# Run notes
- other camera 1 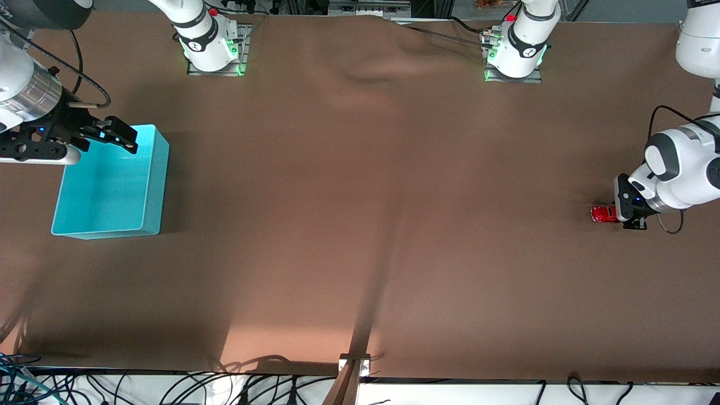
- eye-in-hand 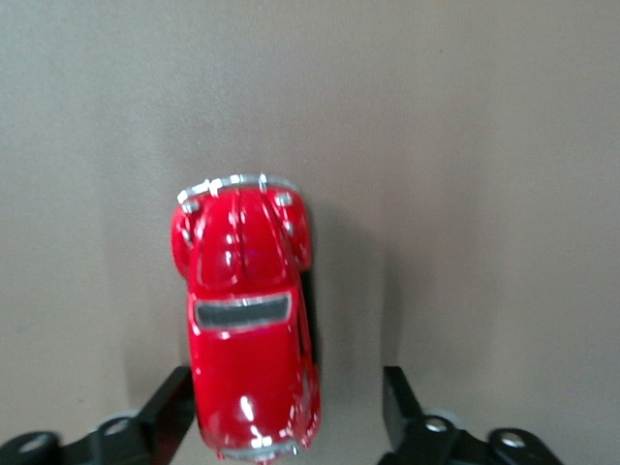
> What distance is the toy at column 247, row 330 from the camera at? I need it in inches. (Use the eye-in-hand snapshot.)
About 4.6 inches.
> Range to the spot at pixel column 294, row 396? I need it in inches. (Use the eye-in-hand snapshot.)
About 4.8 inches.
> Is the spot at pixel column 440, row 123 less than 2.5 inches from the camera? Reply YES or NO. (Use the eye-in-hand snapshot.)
NO.
